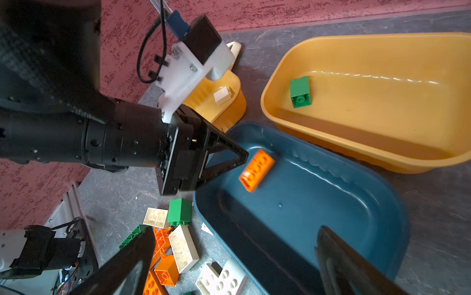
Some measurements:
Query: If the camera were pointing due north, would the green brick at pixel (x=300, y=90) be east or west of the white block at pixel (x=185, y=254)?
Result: east
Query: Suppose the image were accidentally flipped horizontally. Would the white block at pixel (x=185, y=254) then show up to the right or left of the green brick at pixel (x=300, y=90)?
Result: right
